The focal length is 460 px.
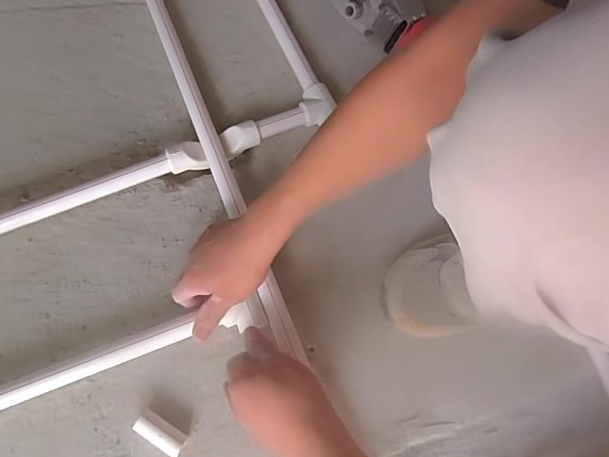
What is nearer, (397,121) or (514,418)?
(397,121)

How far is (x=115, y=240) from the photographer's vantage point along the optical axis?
56.8 cm

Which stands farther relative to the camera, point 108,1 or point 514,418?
point 108,1

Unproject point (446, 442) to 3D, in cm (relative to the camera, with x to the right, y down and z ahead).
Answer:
(16.1, 24.8, 58.0)

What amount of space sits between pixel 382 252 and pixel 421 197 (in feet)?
0.283

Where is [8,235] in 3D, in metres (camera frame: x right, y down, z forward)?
(-0.383, 0.009, 0.546)

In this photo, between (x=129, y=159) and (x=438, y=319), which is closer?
(x=438, y=319)

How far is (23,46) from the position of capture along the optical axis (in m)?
0.638

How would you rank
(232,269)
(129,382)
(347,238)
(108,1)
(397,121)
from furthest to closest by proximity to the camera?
(108,1) > (347,238) > (129,382) > (232,269) > (397,121)

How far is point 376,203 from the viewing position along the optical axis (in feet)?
1.957

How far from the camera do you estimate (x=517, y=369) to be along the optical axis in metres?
0.592

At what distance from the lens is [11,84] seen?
619mm

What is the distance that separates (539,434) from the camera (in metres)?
0.596

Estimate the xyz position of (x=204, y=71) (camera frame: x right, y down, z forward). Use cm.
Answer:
(-15.2, -23.7, 66.1)

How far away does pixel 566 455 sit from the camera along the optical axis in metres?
0.587

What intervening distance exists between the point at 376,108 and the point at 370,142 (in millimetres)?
32

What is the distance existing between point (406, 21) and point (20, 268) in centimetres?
62.0

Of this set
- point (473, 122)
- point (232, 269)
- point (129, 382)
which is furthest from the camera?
point (129, 382)

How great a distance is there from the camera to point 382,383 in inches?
22.28

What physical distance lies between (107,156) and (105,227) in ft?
0.337

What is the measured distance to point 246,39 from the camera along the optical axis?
0.687 metres

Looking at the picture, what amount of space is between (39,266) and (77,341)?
4.44 inches

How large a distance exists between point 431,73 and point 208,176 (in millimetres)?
331
